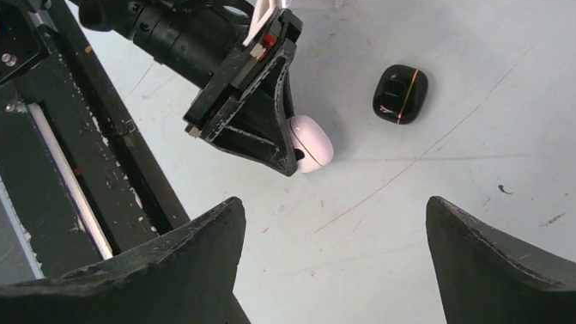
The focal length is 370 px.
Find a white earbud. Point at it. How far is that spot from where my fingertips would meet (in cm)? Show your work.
Where the fingertips would meet: at (333, 204), depth ≈ 14.9 cm
White earbud: at (310, 141), depth ≈ 31.3 cm
Forward = object depth − fingertip depth = 31.3 − 14.9 = 16.4 cm
Right of the fingertips ≈ -2.0 cm
Down from the fingertips ≈ -3.3 cm
Total distance = √(forward² + right² + down²) = √(16.4² + (-2.0)² + (-3.3)²) = 16.8 cm
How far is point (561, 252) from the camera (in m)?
0.305
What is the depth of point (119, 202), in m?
0.369
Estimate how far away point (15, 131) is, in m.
0.400
